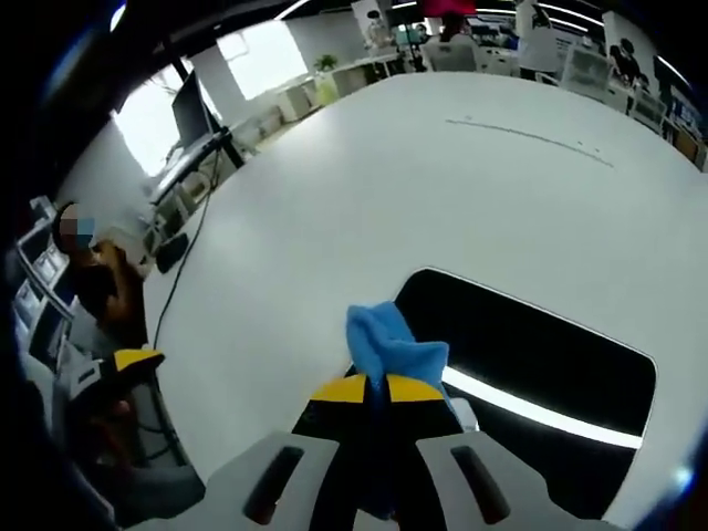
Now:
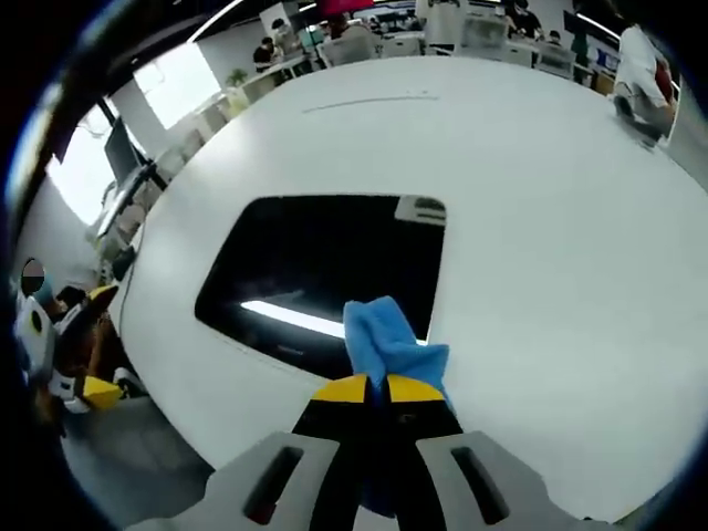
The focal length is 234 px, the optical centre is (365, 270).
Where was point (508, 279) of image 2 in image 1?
out of view
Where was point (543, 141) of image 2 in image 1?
out of view
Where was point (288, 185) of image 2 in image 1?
[480, 259]
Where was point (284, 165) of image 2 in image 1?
[460, 210]
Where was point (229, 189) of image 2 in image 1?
[355, 214]
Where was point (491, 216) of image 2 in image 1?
out of view
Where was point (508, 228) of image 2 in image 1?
out of view
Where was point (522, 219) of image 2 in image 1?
out of view
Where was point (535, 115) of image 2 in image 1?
out of view
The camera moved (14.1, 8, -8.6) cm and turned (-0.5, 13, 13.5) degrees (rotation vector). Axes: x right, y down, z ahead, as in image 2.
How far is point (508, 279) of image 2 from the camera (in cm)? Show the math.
Match in image 1: out of view, so can't triangulate
Estimated depth ≈ 14.8 cm
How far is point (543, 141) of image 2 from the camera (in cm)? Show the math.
Match in image 1: out of view, so can't triangulate
Estimated depth ≈ 21.6 cm
